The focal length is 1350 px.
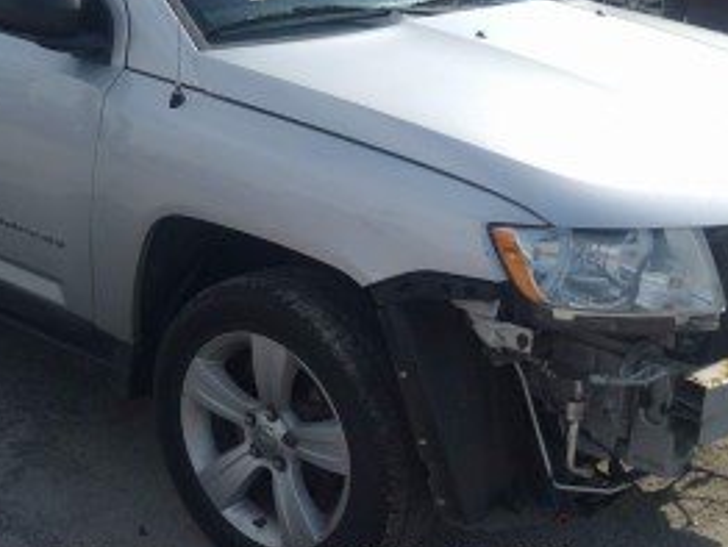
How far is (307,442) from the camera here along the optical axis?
329 cm

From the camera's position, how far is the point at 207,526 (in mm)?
3549

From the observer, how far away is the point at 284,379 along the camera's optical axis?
3.27 m

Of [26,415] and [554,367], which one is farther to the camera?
[26,415]

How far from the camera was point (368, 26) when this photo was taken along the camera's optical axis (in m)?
3.73

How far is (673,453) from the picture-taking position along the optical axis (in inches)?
116

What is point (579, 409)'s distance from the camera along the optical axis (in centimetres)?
295

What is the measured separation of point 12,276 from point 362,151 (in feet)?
4.45

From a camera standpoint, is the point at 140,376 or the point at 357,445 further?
the point at 140,376

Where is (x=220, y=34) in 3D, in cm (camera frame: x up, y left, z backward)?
(62, 37, -346)

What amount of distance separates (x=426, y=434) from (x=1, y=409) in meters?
1.86

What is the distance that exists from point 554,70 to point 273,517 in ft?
4.44

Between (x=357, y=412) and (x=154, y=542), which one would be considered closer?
(x=357, y=412)

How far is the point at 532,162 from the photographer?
116 inches

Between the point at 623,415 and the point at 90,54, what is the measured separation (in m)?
1.64

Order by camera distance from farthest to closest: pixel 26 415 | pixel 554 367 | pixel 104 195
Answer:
pixel 26 415
pixel 104 195
pixel 554 367

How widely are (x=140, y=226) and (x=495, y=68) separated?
3.27 feet

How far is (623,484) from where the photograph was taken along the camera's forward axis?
3.19m

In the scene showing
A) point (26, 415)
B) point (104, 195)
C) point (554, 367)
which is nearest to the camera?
point (554, 367)

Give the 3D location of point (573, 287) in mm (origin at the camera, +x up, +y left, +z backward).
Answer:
(-28, -435, -2895)

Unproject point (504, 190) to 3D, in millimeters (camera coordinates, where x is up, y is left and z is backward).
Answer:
(178, -294, -2908)

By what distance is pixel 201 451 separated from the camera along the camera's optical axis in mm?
3511

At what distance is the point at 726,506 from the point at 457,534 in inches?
31.8
